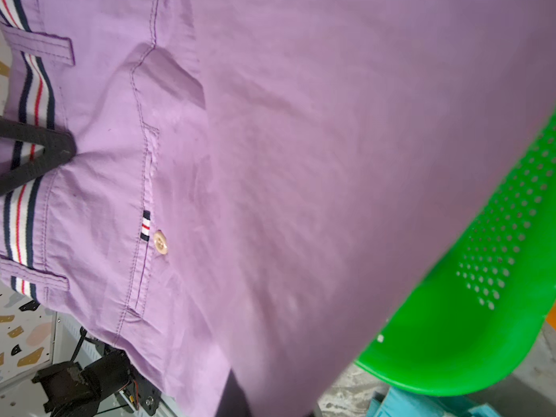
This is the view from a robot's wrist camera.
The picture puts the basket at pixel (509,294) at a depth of 15.7 cm.
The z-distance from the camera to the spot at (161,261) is 17.1 cm.
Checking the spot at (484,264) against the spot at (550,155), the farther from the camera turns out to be the spot at (484,264).
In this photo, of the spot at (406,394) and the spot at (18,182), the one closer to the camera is the spot at (18,182).
